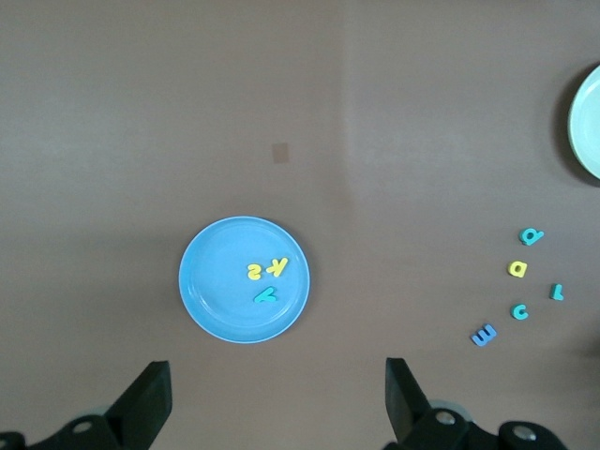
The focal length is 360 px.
The depth of the surface at [432, 277] is five hundred eighty-one millimetres.
The camera depth at the surface at [476, 137] is five hundred fifty-four millimetres.
The vector from the surface at [77, 331] to the surface at [432, 277] has a length of five hundred seventy-seven millimetres.
A string stretched from the surface at [277, 384] to the surface at [377, 37] would measure five hundred sixty-five millimetres.
From the surface at [300, 109] to the surface at [63, 315] it is four hundred ninety-five millimetres.
In this image, the depth of the surface at [63, 315] is roughly five hundred seventy-five millimetres.
Relative to the camera, the surface at [77, 331] sits at a depth of five hundred seventy-eight millimetres.
